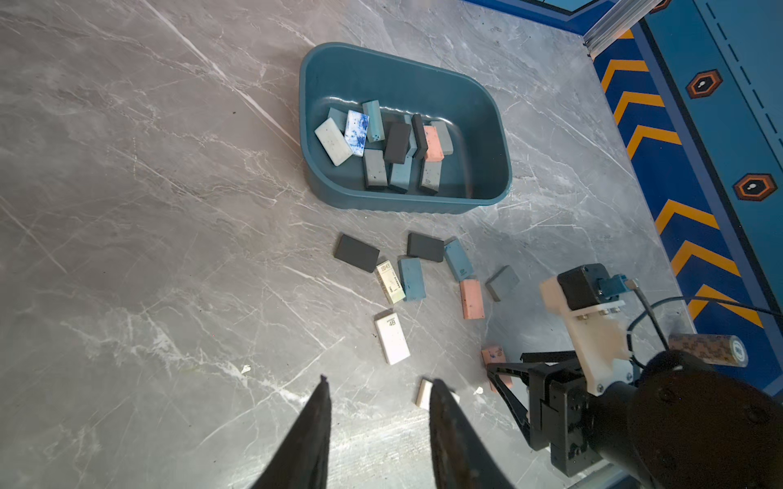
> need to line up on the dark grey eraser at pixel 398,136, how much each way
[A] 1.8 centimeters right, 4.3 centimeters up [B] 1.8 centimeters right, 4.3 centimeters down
A
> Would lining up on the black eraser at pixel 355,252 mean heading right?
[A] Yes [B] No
B
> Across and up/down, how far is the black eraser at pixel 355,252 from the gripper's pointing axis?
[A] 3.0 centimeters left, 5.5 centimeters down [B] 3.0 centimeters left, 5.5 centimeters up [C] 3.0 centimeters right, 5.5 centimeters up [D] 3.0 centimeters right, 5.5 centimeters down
A
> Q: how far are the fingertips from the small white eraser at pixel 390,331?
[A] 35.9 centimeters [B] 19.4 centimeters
B
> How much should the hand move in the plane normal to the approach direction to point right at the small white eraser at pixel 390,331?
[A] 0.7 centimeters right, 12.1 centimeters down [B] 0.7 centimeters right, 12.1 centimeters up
A
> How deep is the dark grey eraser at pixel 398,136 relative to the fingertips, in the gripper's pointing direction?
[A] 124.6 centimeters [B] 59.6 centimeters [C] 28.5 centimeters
C
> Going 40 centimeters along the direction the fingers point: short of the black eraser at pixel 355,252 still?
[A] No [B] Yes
A
